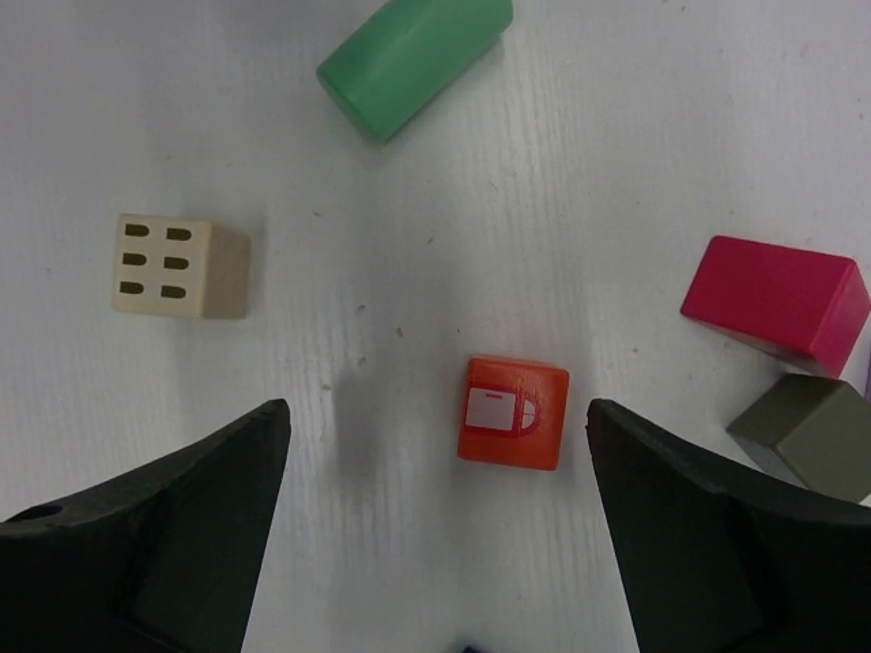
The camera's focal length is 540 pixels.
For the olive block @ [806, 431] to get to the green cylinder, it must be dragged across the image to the left.
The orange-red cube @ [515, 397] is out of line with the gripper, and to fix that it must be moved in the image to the left.
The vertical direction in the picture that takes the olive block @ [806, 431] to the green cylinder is up.
